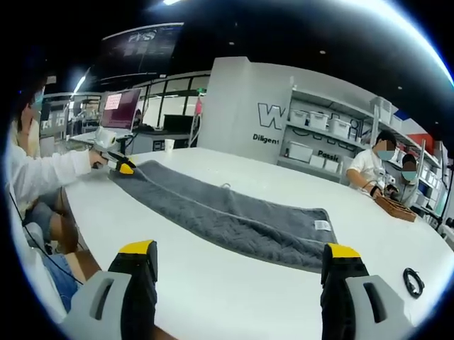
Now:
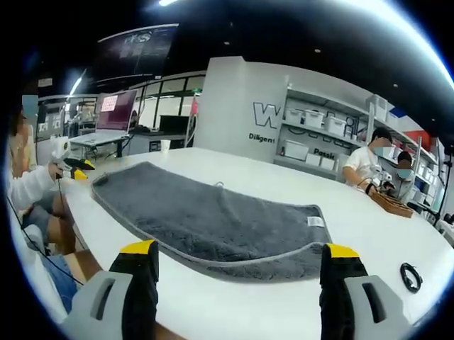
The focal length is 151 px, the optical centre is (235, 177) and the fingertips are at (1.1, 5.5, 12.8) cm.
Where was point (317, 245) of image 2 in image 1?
[323, 247]
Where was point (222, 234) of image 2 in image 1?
[228, 236]
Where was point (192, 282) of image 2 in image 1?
[196, 282]
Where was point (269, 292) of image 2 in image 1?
[272, 293]
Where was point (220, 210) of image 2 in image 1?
[227, 212]
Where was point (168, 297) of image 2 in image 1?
[171, 296]
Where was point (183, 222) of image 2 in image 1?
[189, 223]
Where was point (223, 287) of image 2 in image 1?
[225, 285]
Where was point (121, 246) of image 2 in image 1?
[120, 246]
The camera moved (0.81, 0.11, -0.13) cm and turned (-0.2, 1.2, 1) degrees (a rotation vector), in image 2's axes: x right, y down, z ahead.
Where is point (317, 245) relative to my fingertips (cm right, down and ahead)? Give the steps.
Match in image 1: (323, 247)
Lens distortion: too large to triangulate
Estimated depth ≈ 26.8 cm
Right of the camera ≈ 17.9 cm
Down from the camera ≈ 14.8 cm
Offset = (right, down, depth) - fingertips = (17.9, 14.8, 26.8) - (1.1, 5.5, 12.8) = (16.8, 9.3, 14.0) cm
Between the fingers? no
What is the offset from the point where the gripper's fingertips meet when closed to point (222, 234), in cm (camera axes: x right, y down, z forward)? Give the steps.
Match in image 1: (228, 236)
Lens distortion: small
Corrected for the turn = (228, 236) rotated by (0.2, -1.2, -1) degrees = (226, 236)
Disparity in x = 226 - 222 = 4 px, too small to triangulate
Estimated depth ≈ 27.8 cm
Right of the camera ≈ -2.5 cm
Down from the camera ≈ 11.3 cm
Offset = (right, down, depth) - fingertips = (-2.5, 11.3, 27.8) - (1.1, 5.5, 12.8) = (-3.6, 5.8, 15.0) cm
Between the fingers? no
